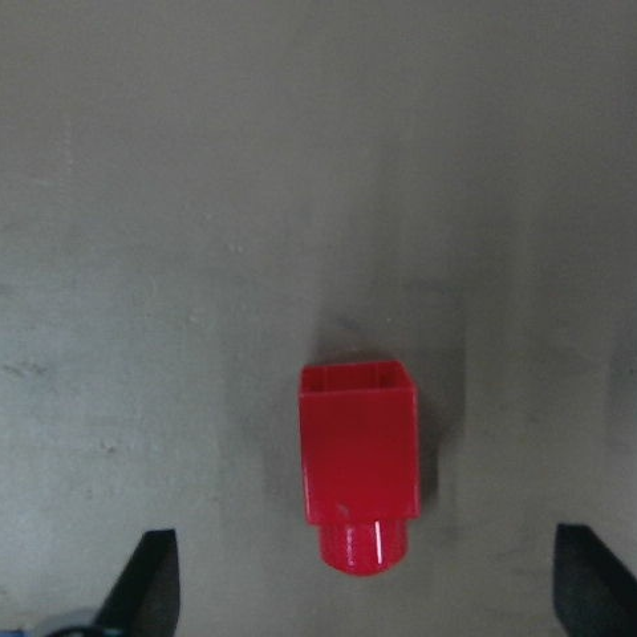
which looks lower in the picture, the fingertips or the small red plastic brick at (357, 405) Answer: In the picture, the fingertips appear lower than the small red plastic brick at (357, 405).
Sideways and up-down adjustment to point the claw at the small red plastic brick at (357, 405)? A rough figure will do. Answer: About 0 centimetres to the left and 3 centimetres up.
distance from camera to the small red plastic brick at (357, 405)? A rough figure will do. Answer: Somewhere near 16 centimetres.
